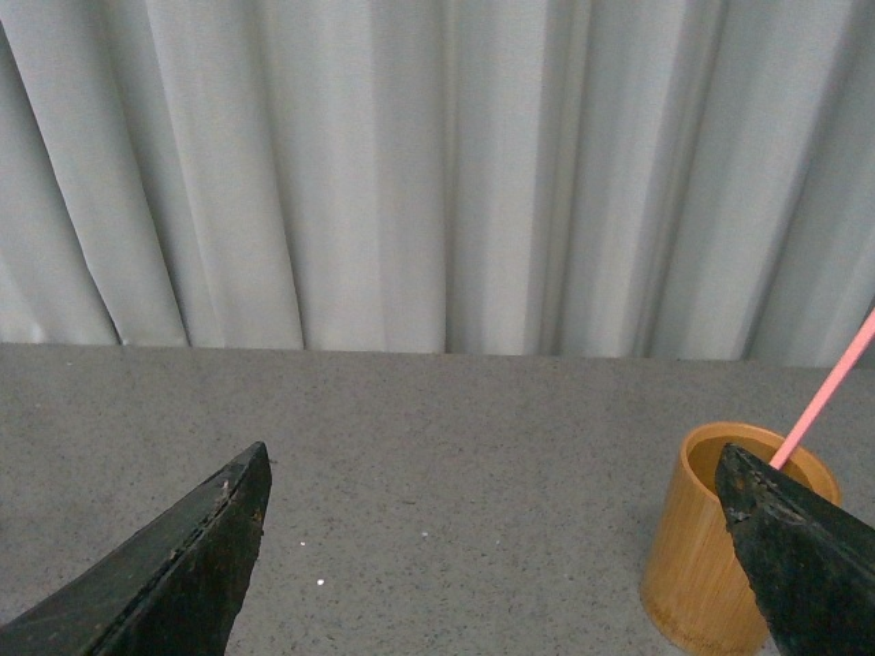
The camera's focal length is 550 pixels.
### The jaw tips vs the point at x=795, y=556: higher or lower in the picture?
Higher.

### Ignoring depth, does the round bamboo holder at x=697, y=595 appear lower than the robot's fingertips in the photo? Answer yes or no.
Yes.

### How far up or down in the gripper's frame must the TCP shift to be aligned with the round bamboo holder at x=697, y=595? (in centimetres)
Down: 22.7 cm.

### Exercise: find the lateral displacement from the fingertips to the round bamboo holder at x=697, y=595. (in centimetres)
Right: 14.7 cm.

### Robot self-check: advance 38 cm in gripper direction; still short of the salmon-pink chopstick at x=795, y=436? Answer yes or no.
No.

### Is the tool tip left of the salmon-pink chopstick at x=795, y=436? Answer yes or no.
Yes.

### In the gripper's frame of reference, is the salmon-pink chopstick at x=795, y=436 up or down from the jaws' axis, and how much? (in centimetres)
Down: 13.5 cm.

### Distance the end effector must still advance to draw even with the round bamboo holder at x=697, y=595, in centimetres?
Approximately 12.5 cm.

